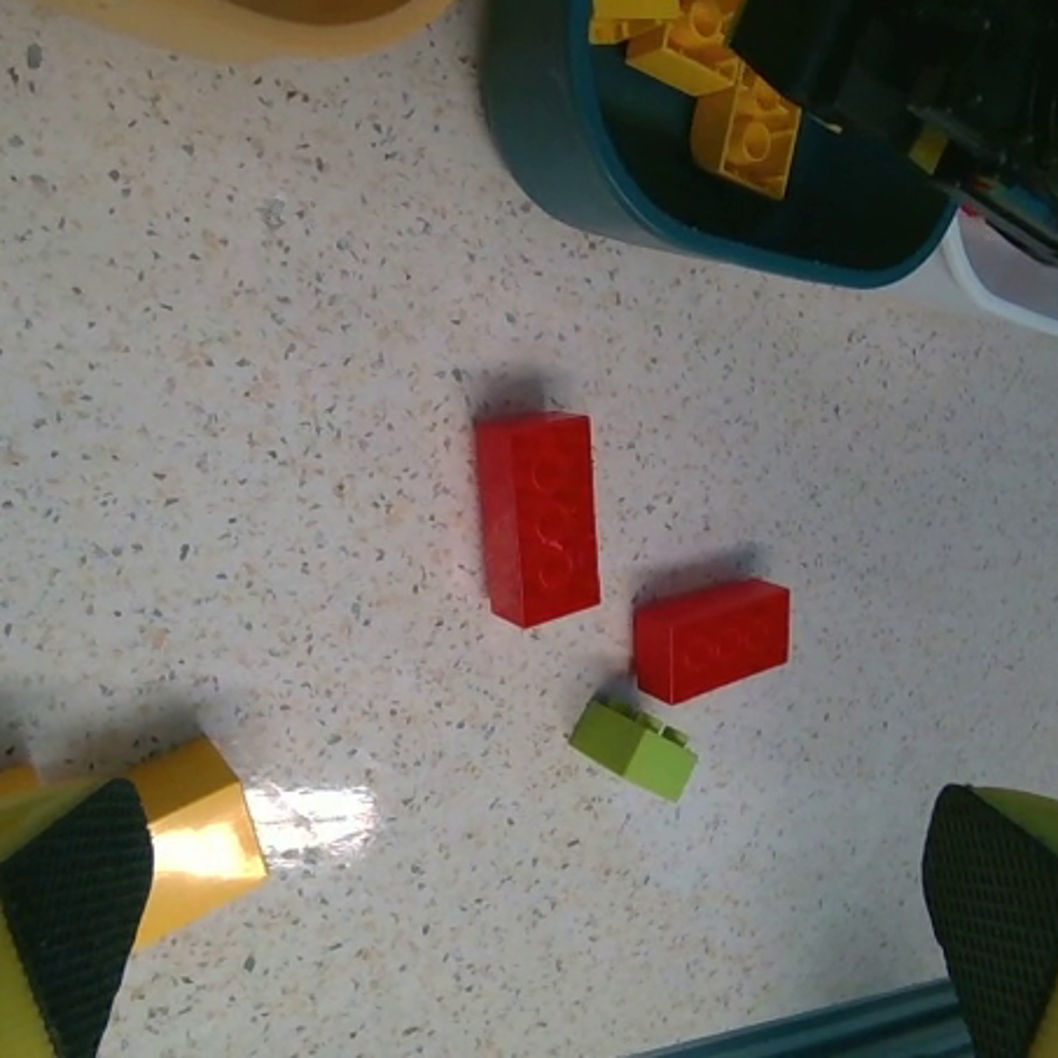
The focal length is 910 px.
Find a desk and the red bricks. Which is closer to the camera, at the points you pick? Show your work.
Desk: at (127, 405), depth ≈ 23.2 cm
Red bricks: at (538, 517), depth ≈ 28.3 cm
Compare the depths: 23.2 < 28.3
Closer: desk
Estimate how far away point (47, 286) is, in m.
0.218
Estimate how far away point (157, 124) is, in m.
0.225
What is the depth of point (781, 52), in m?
0.214
